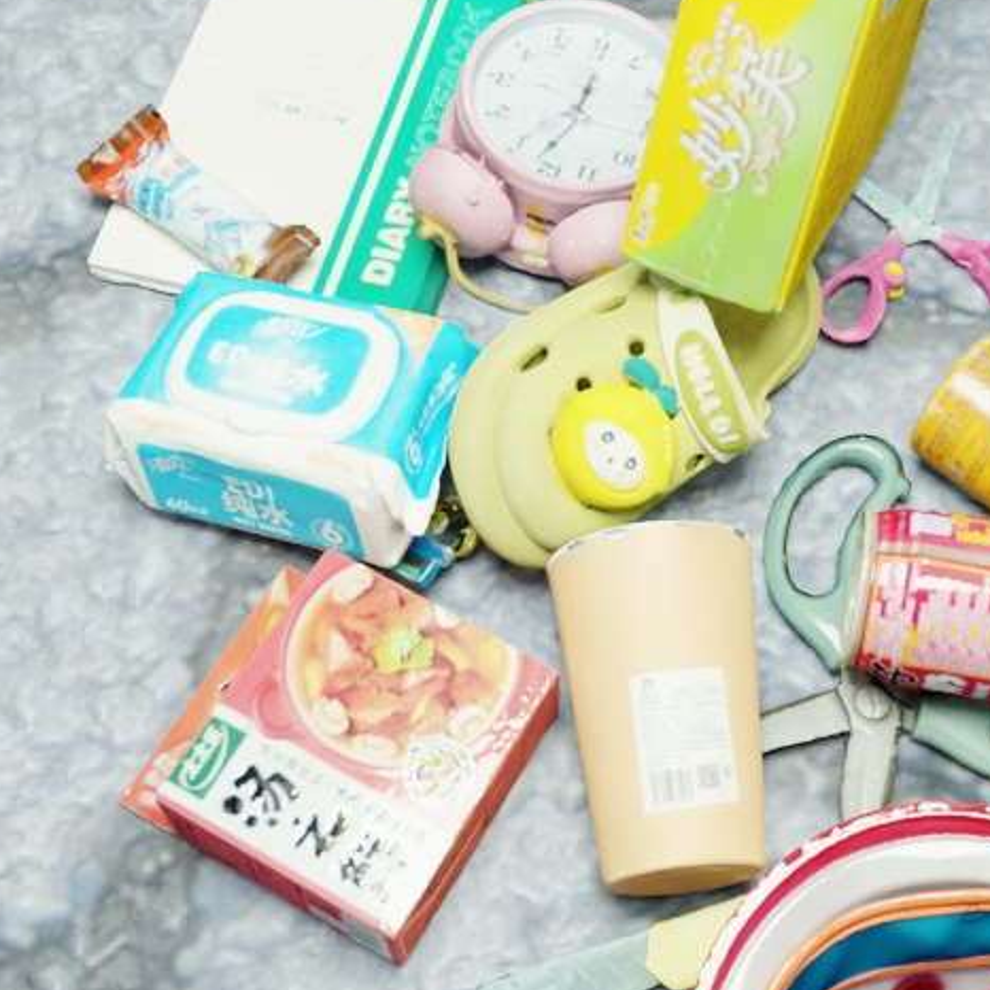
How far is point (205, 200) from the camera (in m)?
0.812
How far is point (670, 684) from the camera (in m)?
0.673
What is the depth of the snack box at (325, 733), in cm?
71.7
